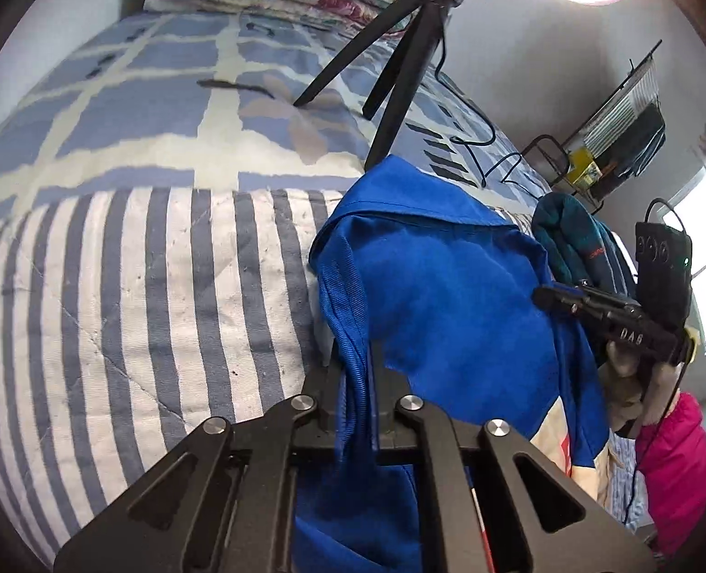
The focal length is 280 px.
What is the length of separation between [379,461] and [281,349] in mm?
65

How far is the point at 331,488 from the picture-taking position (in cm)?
9.7

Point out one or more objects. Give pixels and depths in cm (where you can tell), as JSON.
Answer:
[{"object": "bright blue garment", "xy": [444, 299]}, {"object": "black tripod", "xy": [400, 70]}, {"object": "pink garment", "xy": [673, 468]}, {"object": "striped bed cover", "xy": [148, 307], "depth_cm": 8.8}, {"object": "blue checked bedding", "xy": [124, 101]}]

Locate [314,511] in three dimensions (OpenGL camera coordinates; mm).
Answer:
(-16, -96, -90)

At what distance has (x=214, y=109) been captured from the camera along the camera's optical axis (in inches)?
6.26

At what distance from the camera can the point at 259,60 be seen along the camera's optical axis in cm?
22.7

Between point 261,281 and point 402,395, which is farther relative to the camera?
point 261,281

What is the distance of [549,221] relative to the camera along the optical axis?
29.1cm

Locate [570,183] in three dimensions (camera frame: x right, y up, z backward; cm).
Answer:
(174.6, 80.8, -163.6)

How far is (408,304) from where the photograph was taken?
13.3 centimetres

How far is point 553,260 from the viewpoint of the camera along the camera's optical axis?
28.2cm

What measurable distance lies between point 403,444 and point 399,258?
8.8cm

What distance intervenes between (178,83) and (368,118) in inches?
8.09

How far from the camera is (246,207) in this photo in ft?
0.41

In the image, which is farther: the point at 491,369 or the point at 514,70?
the point at 514,70

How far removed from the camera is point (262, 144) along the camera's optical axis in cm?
16.8

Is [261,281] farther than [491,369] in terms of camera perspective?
No

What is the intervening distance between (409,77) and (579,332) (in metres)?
0.27
